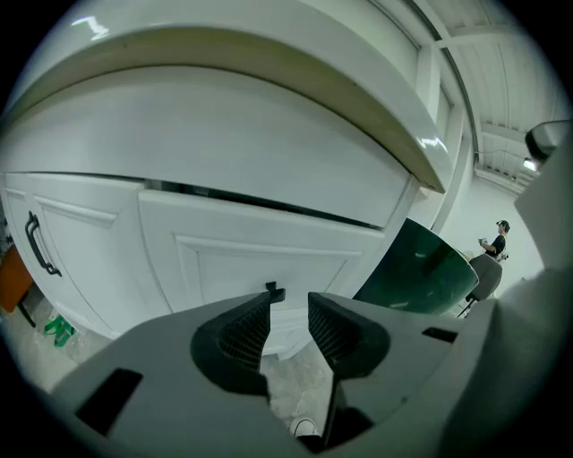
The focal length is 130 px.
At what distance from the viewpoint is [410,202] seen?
179 mm

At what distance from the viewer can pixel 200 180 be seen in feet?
0.31

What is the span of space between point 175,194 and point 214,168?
0.148ft

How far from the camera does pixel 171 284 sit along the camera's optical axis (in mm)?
137

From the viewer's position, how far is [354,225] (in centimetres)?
17.2

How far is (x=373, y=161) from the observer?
127 mm

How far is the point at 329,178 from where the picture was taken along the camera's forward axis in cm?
12.5

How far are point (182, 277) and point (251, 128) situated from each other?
0.18m

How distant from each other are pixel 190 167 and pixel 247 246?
0.295 feet

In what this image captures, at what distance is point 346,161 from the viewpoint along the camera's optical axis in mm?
120

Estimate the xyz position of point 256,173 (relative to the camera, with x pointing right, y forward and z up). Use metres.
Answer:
(-0.026, 0.106, 0.046)

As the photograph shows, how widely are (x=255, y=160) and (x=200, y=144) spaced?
0.04m

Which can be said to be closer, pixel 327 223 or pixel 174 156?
pixel 174 156

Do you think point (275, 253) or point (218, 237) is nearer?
point (218, 237)

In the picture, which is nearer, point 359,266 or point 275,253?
point 275,253

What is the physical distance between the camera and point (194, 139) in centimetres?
7.8

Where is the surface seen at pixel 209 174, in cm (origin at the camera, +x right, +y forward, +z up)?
(-6.2, 9.5, 4.3)

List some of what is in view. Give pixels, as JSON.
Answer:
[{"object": "thick white countertop", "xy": [276, 35]}, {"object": "dark green panel", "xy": [430, 273]}, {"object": "long black handle", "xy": [36, 244]}]
